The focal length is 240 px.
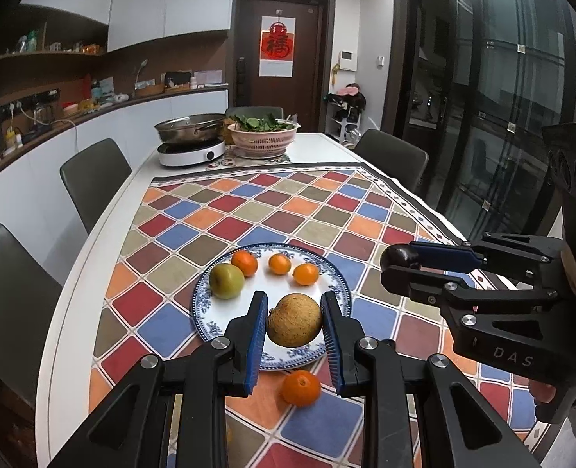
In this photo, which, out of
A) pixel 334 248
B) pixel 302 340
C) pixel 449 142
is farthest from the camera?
pixel 449 142

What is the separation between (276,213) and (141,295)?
12.39 inches

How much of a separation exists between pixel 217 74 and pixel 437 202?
2027mm

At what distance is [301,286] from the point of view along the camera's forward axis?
0.34 m

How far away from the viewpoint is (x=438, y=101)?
2019 millimetres

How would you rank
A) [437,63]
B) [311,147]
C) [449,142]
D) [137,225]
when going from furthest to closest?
[437,63]
[449,142]
[311,147]
[137,225]

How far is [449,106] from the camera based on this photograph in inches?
46.06

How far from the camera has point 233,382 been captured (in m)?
0.07

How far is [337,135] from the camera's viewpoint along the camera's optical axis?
2.15m

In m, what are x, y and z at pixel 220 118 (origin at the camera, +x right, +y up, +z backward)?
(-0.228, 0.386, -0.715)

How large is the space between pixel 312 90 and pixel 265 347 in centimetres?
249.0

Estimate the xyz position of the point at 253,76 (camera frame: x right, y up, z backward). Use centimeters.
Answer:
(-34.2, 150.2, -192.4)

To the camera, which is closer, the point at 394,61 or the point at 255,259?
the point at 255,259

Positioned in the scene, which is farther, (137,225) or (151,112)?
(151,112)

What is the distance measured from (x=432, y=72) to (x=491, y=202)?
1812 millimetres

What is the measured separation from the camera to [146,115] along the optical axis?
1.48 metres

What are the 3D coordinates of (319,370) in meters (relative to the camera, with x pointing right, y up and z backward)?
(0.035, -0.155, -0.240)

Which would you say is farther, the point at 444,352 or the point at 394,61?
the point at 394,61

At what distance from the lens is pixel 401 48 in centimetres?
132.2

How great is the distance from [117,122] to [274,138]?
143.6cm

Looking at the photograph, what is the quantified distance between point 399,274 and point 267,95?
2398 mm

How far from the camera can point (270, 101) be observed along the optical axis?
2117mm

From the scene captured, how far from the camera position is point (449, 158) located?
4.261 feet
